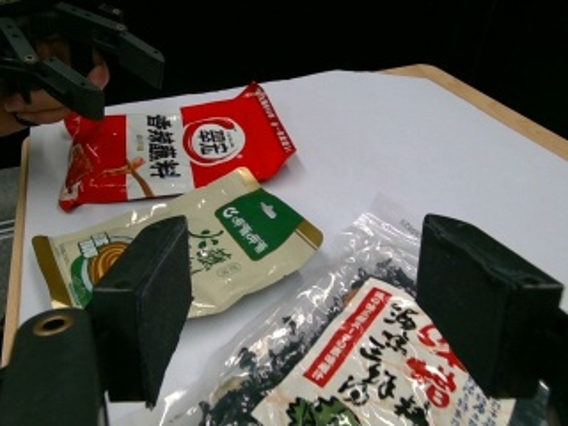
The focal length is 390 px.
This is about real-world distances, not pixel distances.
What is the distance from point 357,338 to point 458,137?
300 mm

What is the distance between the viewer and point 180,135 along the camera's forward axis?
40.2 cm

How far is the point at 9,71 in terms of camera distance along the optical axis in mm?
223

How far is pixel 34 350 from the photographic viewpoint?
2.20 inches

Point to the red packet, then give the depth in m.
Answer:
(178, 141), 0.395 m

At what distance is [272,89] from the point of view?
50.1cm

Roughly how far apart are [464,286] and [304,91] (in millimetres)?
456

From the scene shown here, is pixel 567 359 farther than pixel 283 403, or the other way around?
pixel 283 403

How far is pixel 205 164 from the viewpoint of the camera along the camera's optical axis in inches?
14.50

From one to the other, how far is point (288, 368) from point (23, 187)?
0.305 metres

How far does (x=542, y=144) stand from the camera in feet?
1.417

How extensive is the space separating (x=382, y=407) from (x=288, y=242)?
124 mm

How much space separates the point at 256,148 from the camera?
379 millimetres

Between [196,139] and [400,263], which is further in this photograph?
[196,139]

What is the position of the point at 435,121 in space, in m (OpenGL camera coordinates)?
(0.176, 0.106, -0.454)

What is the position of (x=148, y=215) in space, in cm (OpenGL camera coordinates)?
(-11.3, -0.2, -31.8)

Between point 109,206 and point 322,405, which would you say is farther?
point 109,206

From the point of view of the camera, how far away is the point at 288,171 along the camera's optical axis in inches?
14.66
